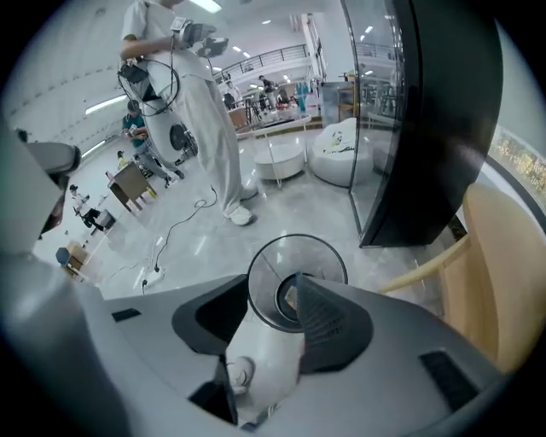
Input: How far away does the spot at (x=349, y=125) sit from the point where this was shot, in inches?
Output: 39.7 inches
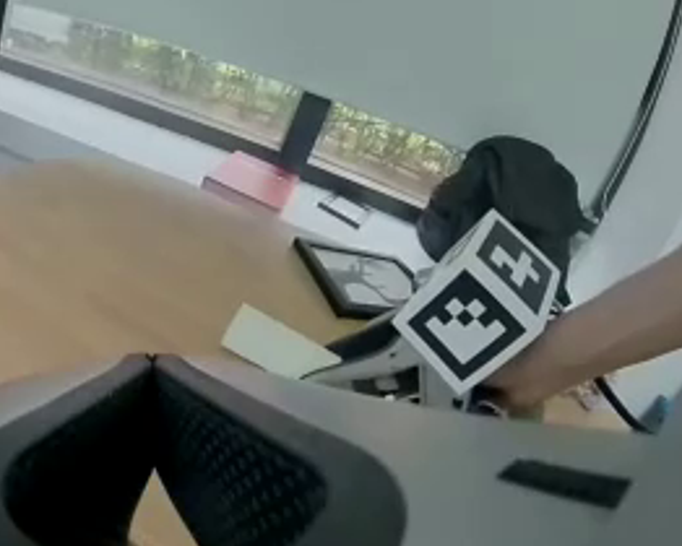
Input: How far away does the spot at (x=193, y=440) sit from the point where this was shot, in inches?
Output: 3.7 inches
